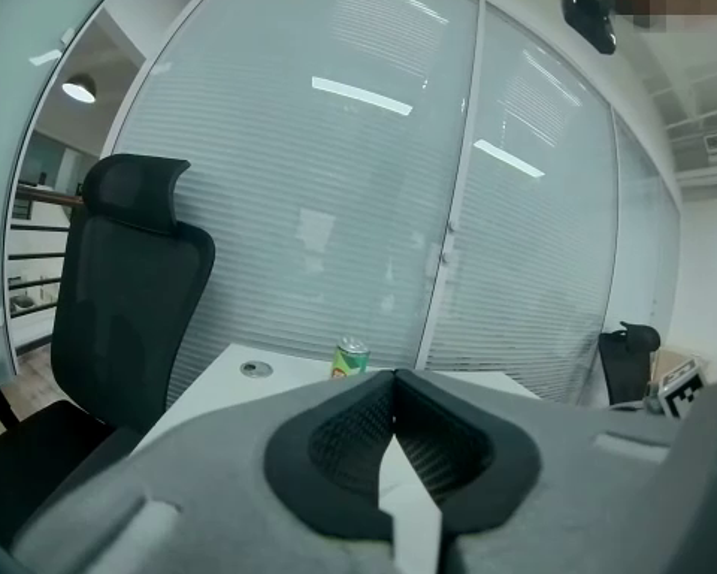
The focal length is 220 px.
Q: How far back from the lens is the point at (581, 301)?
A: About 736 millimetres from the camera.
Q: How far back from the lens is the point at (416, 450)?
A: About 91 millimetres from the camera.
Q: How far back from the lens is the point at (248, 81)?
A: About 474 millimetres from the camera.
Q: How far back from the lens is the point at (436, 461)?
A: About 77 millimetres from the camera.
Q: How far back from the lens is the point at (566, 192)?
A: About 641 millimetres from the camera.
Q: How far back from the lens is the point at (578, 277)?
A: About 712 millimetres from the camera.
